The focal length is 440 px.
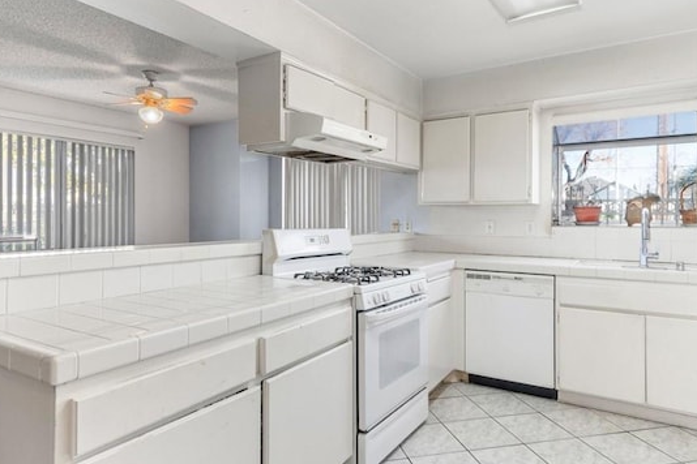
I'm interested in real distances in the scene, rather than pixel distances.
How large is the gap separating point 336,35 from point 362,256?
1476mm

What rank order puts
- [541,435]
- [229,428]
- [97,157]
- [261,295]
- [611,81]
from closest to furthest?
[229,428], [261,295], [541,435], [611,81], [97,157]

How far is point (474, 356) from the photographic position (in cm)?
304

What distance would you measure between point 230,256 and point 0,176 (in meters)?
3.81

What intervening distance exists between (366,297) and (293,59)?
1331mm

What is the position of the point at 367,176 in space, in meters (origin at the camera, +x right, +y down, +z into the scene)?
(0.17, -0.51, 4.00)

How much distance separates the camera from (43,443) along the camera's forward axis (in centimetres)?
101

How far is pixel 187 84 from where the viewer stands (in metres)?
4.41

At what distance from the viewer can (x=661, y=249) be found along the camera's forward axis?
297cm

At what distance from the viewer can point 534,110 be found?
3.29 meters

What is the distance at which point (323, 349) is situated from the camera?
181 cm

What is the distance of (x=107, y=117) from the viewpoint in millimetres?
5349

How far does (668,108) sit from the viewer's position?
2.97 metres

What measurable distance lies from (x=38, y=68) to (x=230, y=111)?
2024mm

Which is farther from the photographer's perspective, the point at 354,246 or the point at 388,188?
the point at 388,188

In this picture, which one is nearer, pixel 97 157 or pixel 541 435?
pixel 541 435

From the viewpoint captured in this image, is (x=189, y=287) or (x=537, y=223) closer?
(x=189, y=287)

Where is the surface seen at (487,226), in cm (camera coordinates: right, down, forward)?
(115, -5, 361)

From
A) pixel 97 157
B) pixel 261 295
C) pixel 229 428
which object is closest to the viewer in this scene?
pixel 229 428

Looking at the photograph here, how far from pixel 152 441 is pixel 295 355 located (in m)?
0.59

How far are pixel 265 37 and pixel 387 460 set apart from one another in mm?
2175

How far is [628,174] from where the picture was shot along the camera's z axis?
317cm

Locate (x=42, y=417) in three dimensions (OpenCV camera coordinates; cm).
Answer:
(-70, 42, 102)
